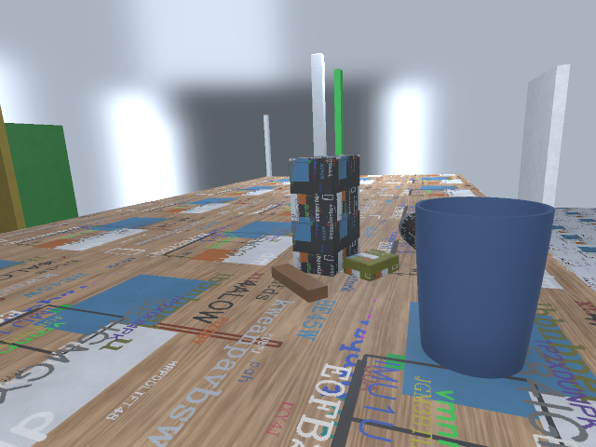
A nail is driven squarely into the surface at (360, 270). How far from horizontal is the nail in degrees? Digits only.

0

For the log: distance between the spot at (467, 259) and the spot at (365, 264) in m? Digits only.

0.20

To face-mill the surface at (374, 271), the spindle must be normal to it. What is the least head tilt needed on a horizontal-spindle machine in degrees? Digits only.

0

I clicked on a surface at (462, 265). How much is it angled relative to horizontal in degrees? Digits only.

87

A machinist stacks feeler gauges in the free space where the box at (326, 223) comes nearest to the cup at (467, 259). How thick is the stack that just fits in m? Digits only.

0.14

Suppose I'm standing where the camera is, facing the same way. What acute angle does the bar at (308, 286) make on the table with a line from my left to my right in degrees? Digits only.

61

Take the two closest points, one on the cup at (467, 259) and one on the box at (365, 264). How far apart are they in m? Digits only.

0.11

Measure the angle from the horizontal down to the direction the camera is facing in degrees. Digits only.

12

